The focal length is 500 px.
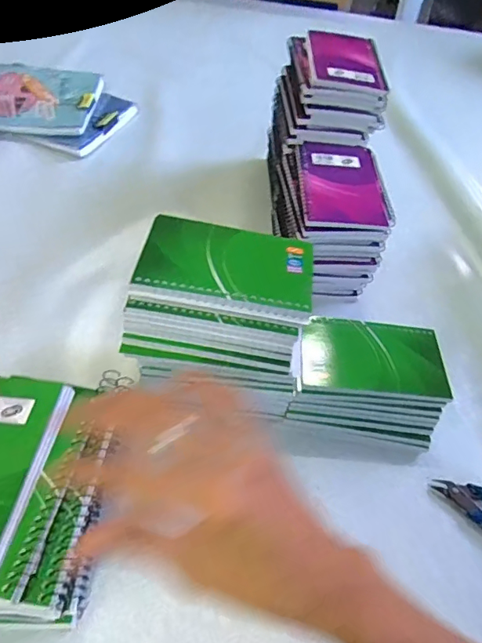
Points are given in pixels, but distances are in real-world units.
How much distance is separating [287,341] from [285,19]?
32.63 inches

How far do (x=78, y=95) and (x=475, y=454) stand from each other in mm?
695

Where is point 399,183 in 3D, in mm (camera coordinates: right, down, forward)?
(226, -197, 708)

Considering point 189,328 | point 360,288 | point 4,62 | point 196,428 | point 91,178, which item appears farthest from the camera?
point 4,62

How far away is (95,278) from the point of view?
55.1cm

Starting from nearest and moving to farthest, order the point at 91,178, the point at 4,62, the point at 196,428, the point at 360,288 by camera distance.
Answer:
the point at 196,428 → the point at 360,288 → the point at 91,178 → the point at 4,62

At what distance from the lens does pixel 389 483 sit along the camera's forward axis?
42.7cm

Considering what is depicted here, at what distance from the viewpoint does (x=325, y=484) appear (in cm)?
41.9

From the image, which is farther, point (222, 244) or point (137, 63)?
point (137, 63)

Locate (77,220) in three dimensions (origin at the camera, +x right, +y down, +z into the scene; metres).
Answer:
(-0.200, -0.123, 0.608)

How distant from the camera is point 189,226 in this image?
402mm

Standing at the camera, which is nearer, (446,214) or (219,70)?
(446,214)

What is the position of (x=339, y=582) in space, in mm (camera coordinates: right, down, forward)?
(47, 124, 236)

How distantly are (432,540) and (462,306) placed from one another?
0.892ft

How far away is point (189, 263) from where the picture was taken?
37.0 centimetres

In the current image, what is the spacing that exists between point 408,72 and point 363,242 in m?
0.664

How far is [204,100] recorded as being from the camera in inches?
31.05

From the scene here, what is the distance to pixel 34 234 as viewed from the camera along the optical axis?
0.584 m

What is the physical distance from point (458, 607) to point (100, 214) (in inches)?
21.39

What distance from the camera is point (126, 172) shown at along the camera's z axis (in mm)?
687

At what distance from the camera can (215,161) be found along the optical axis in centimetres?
70.2

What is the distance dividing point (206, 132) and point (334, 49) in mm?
234

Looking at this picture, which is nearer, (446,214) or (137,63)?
(446,214)
